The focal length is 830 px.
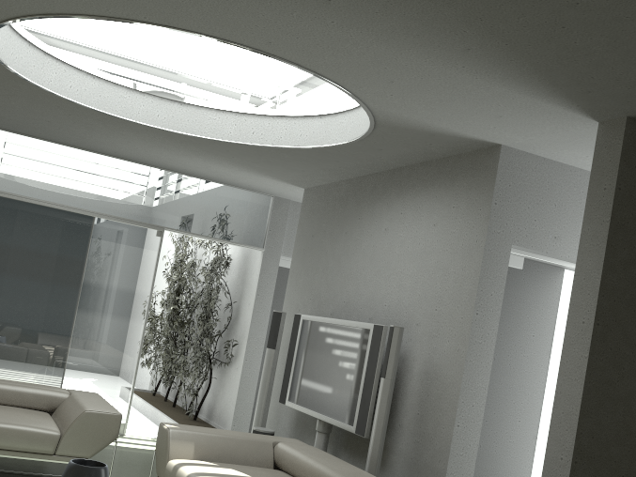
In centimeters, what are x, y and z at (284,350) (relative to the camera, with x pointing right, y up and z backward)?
(-32, -105, -777)

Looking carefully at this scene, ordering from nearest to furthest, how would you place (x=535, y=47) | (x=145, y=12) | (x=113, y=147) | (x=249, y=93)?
1. (x=535, y=47)
2. (x=145, y=12)
3. (x=249, y=93)
4. (x=113, y=147)

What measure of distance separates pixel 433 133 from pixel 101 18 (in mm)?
2170

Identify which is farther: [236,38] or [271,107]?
[271,107]

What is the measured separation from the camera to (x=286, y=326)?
7.86 metres

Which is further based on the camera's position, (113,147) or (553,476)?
(113,147)

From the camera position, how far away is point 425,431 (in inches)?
211

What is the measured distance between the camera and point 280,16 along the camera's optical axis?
3800 millimetres

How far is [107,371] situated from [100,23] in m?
4.00

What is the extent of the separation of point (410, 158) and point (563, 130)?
1.50 m

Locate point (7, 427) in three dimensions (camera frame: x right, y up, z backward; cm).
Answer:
(-197, -120, -517)

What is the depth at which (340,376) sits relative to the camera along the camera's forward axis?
6.11 meters

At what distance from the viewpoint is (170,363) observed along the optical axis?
9.83 metres

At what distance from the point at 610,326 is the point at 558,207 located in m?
1.36

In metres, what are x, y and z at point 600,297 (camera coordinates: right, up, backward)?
(1.42, -0.30, -4.23)

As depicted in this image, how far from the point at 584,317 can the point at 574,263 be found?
4.62ft

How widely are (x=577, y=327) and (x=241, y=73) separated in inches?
110

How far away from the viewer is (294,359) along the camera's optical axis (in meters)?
6.94

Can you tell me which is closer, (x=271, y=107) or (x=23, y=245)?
(x=271, y=107)

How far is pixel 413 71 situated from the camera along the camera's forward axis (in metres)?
4.22

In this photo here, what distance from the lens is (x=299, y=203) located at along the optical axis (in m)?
9.06

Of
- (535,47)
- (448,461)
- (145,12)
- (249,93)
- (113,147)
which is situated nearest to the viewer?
(535,47)

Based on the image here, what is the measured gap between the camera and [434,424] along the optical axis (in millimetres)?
5278
